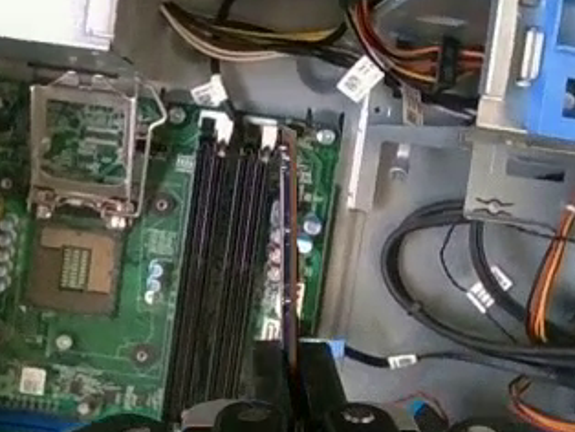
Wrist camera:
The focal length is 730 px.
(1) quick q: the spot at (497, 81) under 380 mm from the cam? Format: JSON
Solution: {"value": true}
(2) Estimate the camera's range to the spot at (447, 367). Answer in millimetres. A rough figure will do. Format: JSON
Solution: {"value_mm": 381}
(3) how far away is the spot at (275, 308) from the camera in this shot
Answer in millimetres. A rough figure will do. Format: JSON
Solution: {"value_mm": 354}
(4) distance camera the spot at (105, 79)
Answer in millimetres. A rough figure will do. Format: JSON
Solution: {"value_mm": 309}
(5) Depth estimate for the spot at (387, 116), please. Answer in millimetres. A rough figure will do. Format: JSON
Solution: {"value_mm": 356}
